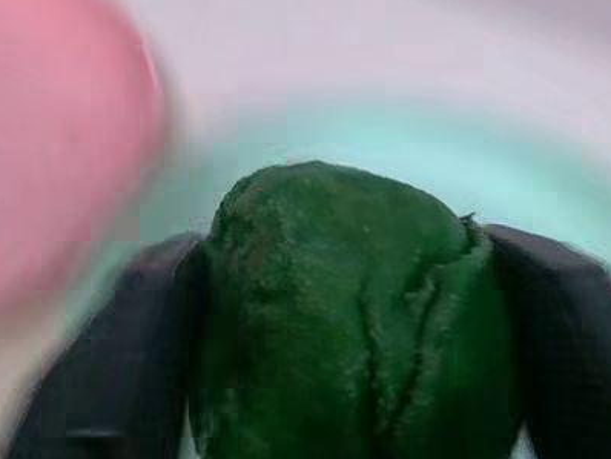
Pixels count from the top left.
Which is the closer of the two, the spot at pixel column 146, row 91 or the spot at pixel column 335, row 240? In the depth comparison of the spot at pixel column 146, row 91 and the spot at pixel column 335, row 240, the closer one is the spot at pixel column 335, row 240.
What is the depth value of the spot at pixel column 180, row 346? The spot at pixel column 180, row 346 is at a depth of 7.9 centimetres.
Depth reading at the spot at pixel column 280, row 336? The z-distance from the camera to the spot at pixel column 280, row 336 is 7.3 centimetres.
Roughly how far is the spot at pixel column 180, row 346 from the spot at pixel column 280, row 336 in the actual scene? The straight-line distance between the spot at pixel column 180, row 346 and the spot at pixel column 280, row 336 is 1.4 centimetres.
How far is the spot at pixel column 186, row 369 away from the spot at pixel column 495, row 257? A string stretched from the spot at pixel column 186, row 369 to the spot at pixel column 495, row 257 would measure 4.6 centimetres.
